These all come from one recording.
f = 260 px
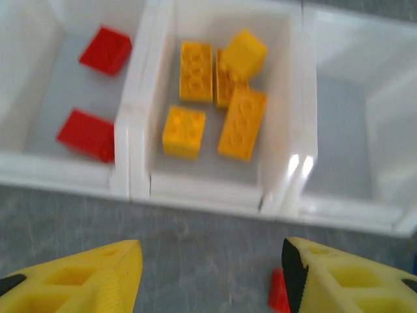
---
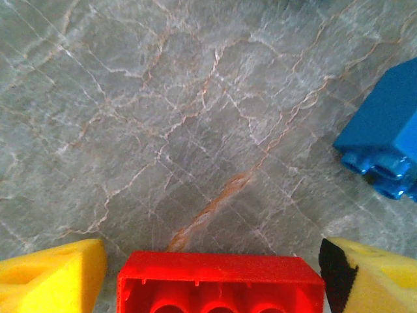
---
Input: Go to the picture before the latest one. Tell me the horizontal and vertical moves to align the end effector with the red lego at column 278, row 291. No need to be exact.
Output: 0.06 meters to the right and 0.12 meters down, roughly.
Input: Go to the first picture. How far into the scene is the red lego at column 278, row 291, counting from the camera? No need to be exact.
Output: I'd say 0.21 meters.
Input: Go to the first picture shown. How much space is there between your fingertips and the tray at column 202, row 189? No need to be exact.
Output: Around 0.11 meters to the tray at column 202, row 189.
